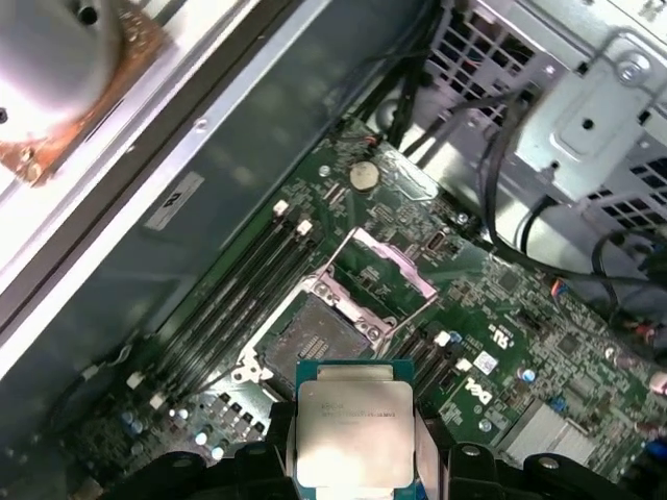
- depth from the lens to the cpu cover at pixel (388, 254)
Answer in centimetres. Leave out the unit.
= 28.4
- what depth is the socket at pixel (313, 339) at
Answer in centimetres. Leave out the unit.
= 27.8
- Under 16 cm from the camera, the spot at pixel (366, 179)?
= no
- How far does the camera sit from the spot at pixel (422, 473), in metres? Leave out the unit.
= 0.135
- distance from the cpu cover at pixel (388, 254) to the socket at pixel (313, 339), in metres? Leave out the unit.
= 0.077
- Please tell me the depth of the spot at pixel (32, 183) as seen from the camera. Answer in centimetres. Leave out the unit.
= 30.4
